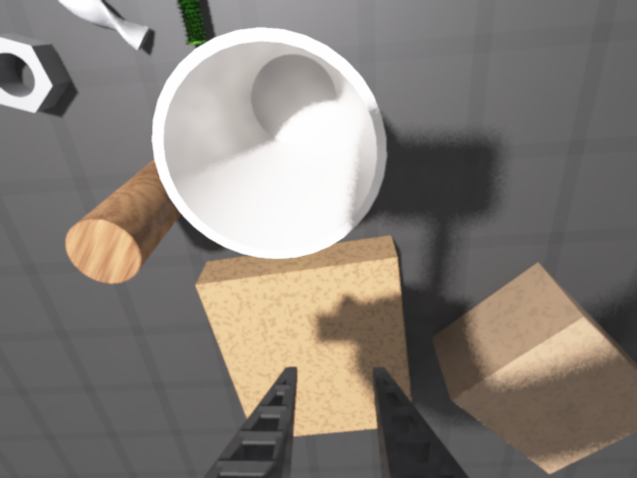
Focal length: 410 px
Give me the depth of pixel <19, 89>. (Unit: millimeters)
About 215 millimeters.
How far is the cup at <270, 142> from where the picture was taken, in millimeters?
Maybe 219 millimeters.
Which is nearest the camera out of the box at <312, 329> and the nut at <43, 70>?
Going with the nut.
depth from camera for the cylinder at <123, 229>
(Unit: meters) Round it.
The camera is 0.16 meters from the cylinder at <123, 229>.
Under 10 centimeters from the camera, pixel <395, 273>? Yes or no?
No.
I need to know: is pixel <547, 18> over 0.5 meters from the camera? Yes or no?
No.
